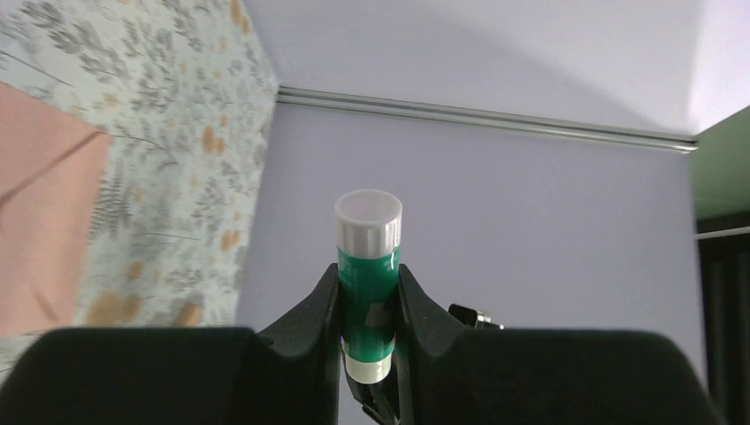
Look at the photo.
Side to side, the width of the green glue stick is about 0.7 in.
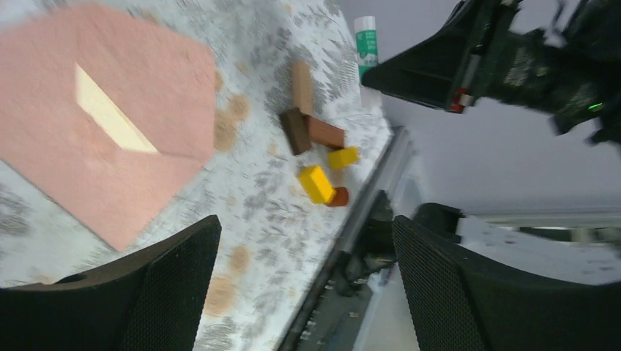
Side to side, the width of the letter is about 0.8 in.
